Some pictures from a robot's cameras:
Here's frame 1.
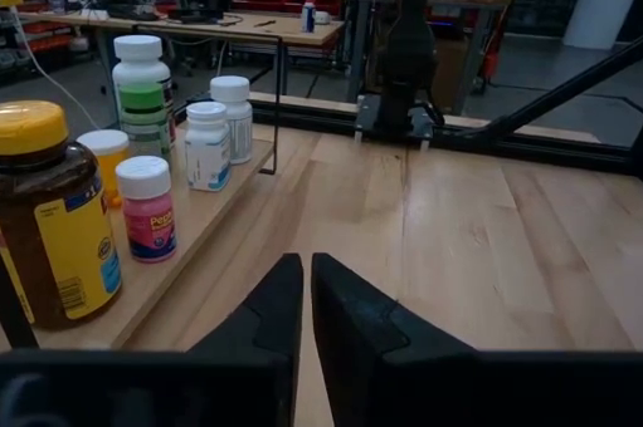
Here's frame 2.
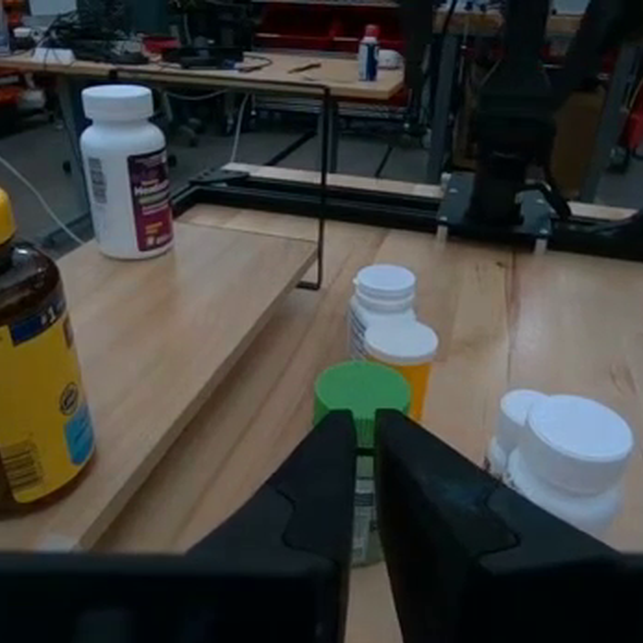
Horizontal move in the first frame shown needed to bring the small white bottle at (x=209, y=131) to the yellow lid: left.
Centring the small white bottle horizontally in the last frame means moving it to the right.
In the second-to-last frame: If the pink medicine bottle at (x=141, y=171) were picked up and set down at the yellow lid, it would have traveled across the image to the left.
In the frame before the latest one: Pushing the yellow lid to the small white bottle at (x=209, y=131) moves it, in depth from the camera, farther
